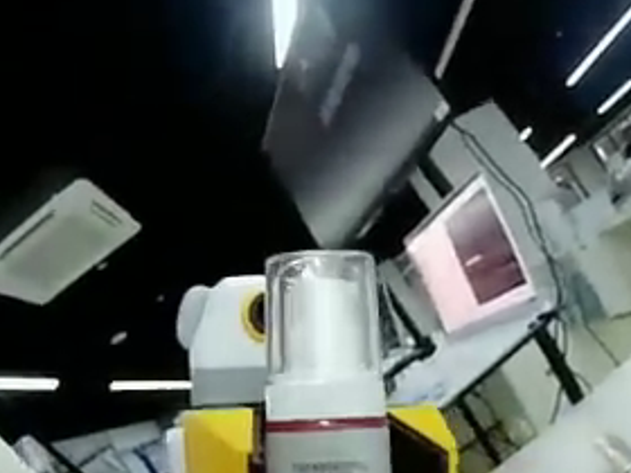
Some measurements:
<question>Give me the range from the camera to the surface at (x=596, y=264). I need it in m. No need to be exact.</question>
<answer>~3.35 metres</answer>
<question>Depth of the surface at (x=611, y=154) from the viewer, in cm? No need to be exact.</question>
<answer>~451 centimetres</answer>
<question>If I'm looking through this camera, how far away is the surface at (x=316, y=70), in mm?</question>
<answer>~834 millimetres</answer>
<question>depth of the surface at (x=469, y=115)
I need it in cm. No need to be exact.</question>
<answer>~483 centimetres</answer>
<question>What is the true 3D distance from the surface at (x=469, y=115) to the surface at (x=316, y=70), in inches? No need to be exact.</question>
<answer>~174 inches</answer>
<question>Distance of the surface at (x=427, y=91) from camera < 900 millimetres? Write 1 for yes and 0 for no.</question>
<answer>1</answer>
